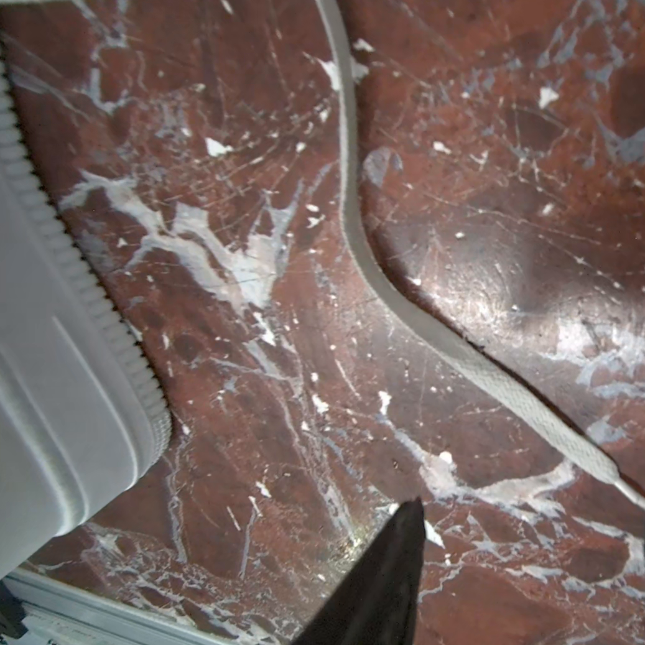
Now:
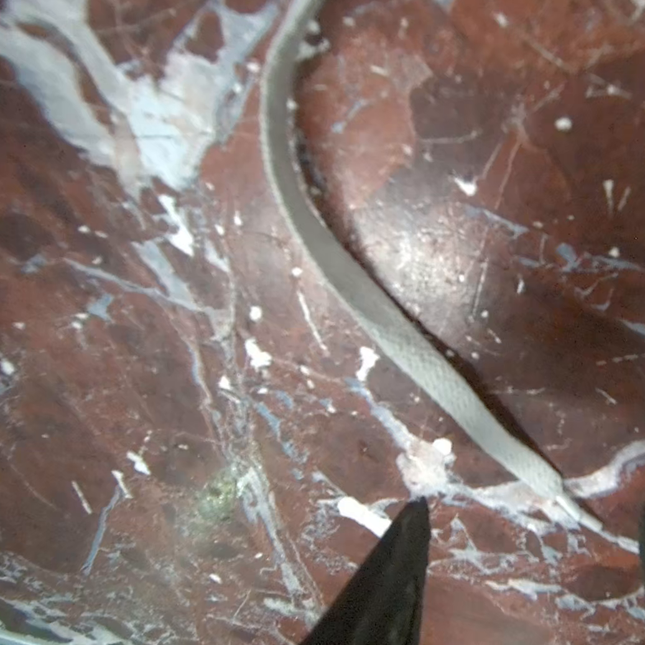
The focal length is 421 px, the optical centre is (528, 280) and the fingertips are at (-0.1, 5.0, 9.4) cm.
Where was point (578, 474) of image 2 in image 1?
[543, 471]
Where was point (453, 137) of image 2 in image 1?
[400, 253]
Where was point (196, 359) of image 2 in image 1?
[286, 412]
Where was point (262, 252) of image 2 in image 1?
[311, 337]
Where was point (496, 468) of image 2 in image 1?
[486, 471]
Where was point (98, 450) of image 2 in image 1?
[239, 481]
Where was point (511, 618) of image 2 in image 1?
[533, 602]
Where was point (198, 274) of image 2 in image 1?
[279, 357]
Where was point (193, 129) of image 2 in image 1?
[265, 273]
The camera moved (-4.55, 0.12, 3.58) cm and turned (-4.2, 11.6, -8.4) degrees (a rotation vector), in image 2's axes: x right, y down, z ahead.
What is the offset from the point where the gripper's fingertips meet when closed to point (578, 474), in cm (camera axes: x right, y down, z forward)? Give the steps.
Match in image 1: (543, 471)
Lens distortion: small
Without the rotation = (543, 471) rotated by (4.2, -11.6, 8.4) degrees = (432, 432)
Shift in x = 432 - 578 = -146 px
Pixels from centre = 432 - 528 = -96 px
Depth = (focal length × move right - pixels from centre × move ahead) / shift = (421 × (-4.55) - (-96) × 3.58) / (-146) = (-1915.55 - (-343.68)) / (-146) = -1571.87 / (-146) = 10.8 cm
Right of the camera ≈ 1.3 cm
Down from the camera ≈ 4.7 cm
Offset = (right, down, depth) - fingertips = (1.3, 4.7, 10.8) - (-0.1, 5.0, 9.4) = (1.4, -0.3, 1.4) cm
Would closing now pinch that exact spot? maybe
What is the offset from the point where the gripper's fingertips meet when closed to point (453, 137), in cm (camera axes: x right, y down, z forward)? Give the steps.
Match in image 1: (400, 253)
Lens distortion: small
Without the rotation = (400, 253) rotated by (4.2, -11.6, 8.4) degrees = (306, 191)
Shift in x = 306 - 453 = -147 px
Pixels from centre = 306 - 528 = -222 px
Depth = (focal length × move right - pixels from centre × move ahead) / shift = (421 × (-4.55) - (-222) × 3.58) / (-147) = (-1915.55 - (-794.76)) / (-147) = -1120.79 / (-147) = 7.6 cm
Right of the camera ≈ -1.4 cm
Down from the camera ≈ -2.4 cm
Offset = (right, down, depth) - fingertips = (-1.4, -2.4, 7.6) - (-0.1, 5.0, 9.4) = (-1.3, -7.4, -1.8) cm
Would closing now pinch that exact spot? no
